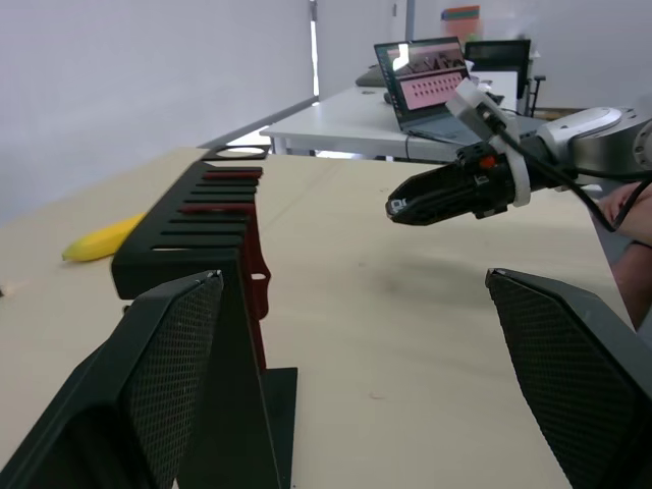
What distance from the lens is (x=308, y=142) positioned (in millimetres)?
1135

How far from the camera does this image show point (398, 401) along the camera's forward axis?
0.918 feet

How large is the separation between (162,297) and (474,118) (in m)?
0.337

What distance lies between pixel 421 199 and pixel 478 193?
0.050m

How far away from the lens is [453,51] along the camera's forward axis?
1211 mm

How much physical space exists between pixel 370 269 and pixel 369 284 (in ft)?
0.091

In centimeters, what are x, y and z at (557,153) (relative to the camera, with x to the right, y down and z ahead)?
(20.5, -7.9, 34.7)

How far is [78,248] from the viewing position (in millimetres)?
459

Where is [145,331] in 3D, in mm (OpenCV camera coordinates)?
(-30, 15, 68)

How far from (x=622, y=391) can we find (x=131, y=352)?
7.5 cm

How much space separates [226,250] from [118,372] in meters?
0.086

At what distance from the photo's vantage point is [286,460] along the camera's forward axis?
24.3 centimetres

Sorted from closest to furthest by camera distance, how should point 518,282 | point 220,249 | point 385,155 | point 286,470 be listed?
point 518,282
point 220,249
point 286,470
point 385,155

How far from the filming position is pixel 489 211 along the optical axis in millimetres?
365

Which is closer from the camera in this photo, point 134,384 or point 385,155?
point 134,384

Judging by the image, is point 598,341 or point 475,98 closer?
point 598,341

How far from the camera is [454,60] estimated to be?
120.3 cm

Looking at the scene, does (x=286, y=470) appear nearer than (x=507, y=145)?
Yes

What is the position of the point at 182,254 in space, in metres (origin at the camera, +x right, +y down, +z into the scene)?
(-0.050, 0.004, 0.142)

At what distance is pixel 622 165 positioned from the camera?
0.324 m

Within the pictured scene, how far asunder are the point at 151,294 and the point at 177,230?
3.16 inches

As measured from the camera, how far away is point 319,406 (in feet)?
0.920

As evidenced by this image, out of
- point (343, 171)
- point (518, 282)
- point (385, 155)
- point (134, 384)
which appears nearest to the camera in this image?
point (134, 384)
